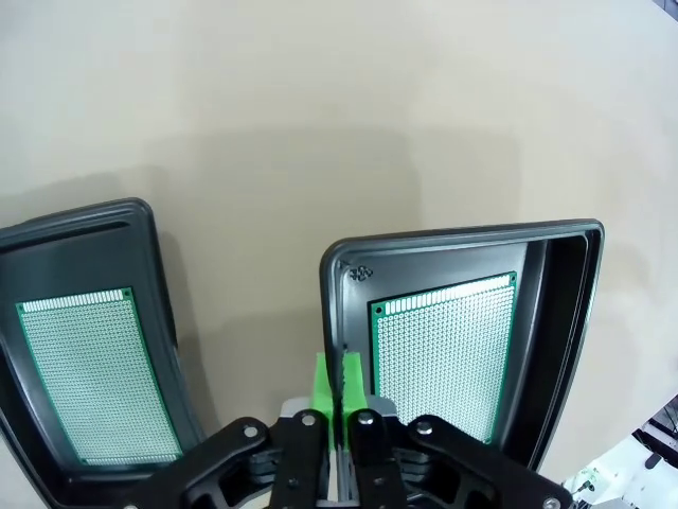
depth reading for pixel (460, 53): 20.7 cm
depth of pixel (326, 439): 10.1 cm
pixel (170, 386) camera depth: 19.9 cm
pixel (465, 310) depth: 16.0 cm
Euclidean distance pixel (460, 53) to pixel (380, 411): 21.0 cm
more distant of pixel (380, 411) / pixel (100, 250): pixel (100, 250)
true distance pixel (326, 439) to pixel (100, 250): 15.1 cm
